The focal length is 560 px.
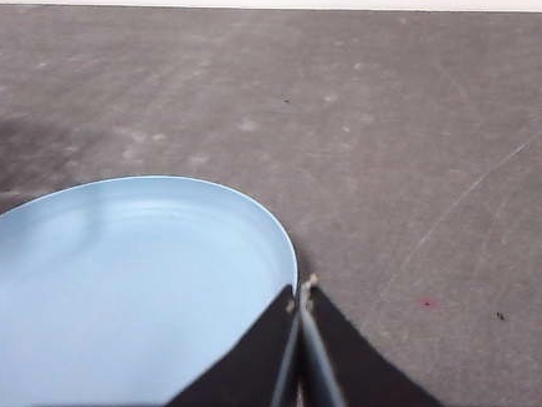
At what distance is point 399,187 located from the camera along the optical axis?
1.266 feet

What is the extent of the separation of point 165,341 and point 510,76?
0.411 metres

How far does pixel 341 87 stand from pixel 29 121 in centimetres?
28.5

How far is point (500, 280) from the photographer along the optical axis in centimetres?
30.6

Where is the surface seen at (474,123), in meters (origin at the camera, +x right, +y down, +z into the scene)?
(0.167, -0.065, 0.452)

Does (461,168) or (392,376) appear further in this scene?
(461,168)

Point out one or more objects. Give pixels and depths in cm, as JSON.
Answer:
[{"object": "blue plate", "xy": [81, 306], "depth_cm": 31.3}]

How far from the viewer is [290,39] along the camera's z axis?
64.7 centimetres

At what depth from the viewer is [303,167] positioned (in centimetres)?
41.7

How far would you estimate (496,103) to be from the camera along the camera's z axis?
0.479 m

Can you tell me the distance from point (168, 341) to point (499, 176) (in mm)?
251

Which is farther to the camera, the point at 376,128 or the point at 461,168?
the point at 376,128

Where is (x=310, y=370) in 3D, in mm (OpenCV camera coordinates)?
(7, 31, 105)

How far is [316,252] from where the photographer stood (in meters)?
0.338

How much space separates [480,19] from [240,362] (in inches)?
26.64

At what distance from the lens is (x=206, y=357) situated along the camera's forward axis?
27.7cm

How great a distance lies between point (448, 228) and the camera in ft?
1.135

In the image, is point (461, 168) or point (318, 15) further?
point (318, 15)
